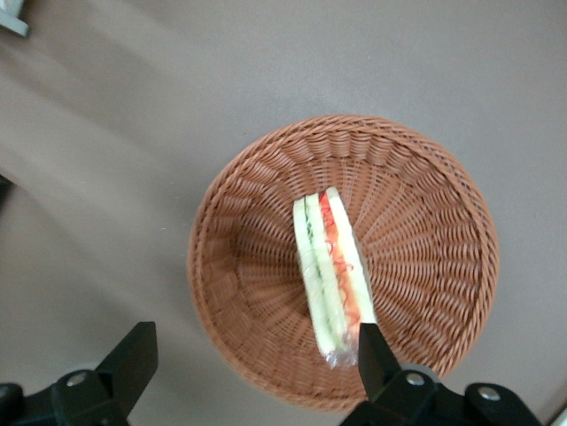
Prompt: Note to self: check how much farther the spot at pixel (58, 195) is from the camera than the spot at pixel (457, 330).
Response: That's about 5.6cm.

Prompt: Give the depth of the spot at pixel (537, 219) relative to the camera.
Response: 36.3cm, roughly.

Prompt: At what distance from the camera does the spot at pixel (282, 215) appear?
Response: Approximately 36.4cm.

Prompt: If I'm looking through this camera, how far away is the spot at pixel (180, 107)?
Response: Around 36.6cm.

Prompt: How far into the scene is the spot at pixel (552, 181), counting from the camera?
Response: Around 35.7cm.

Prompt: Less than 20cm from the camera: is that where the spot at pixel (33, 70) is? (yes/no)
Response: no

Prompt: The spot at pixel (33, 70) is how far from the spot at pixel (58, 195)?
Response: Around 13.6cm, point to point.

